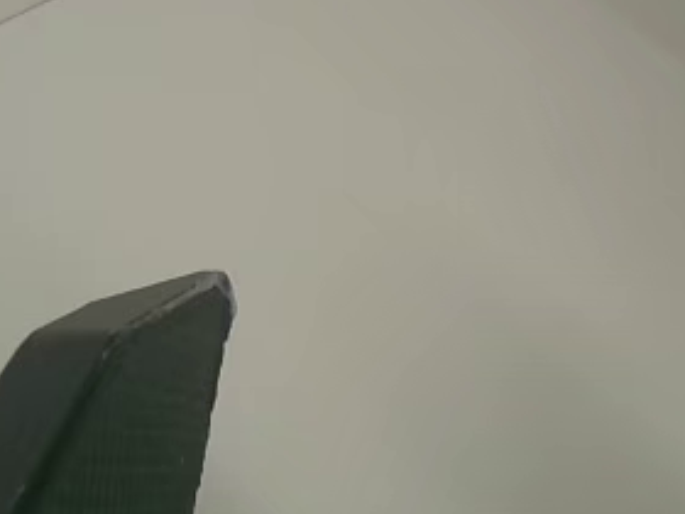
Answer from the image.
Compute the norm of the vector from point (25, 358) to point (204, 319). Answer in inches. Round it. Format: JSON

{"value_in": 1}

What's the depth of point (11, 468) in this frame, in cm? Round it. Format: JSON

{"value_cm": 7}

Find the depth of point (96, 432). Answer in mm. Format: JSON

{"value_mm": 70}

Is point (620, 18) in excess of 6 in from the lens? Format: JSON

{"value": true}

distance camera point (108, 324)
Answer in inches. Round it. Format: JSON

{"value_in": 3}

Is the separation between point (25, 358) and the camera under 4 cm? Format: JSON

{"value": false}

